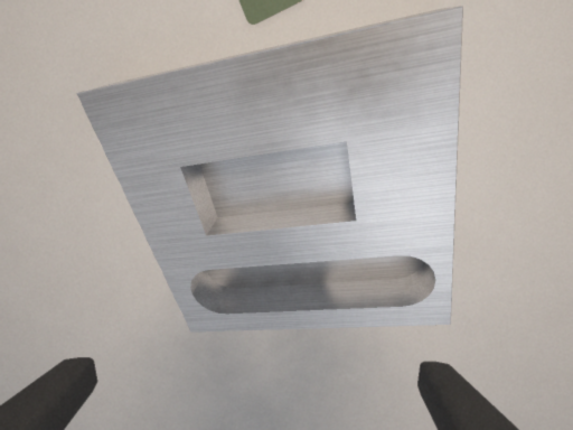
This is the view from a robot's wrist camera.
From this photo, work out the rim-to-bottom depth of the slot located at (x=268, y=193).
0.019m
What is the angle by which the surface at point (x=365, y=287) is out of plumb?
0°
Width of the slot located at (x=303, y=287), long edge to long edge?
0.035m
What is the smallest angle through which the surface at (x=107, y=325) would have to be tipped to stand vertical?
90°
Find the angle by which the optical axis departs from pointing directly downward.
31°
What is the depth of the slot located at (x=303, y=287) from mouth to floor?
0.023m
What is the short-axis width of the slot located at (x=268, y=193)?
0.040m
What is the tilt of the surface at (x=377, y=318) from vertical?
90°
